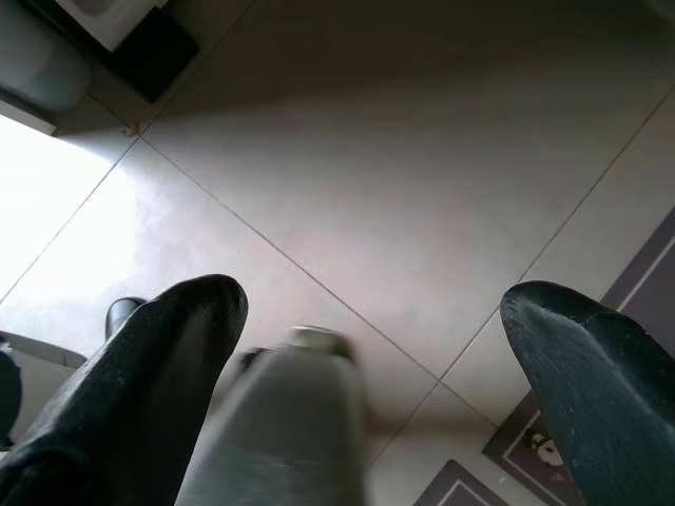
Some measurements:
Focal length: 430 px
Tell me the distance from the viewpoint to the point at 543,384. 86 mm
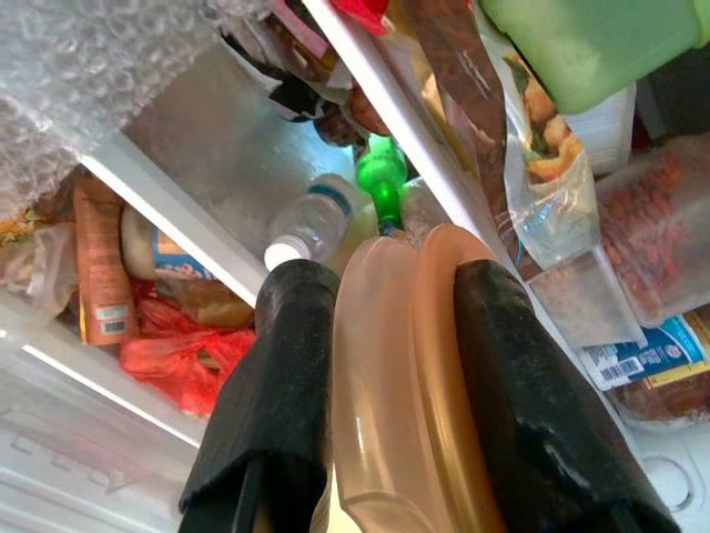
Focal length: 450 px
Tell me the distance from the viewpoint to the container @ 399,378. 72 mm
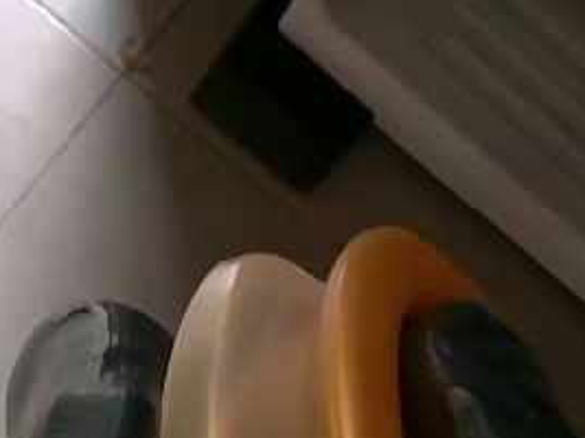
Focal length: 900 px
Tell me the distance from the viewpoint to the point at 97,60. 666 mm
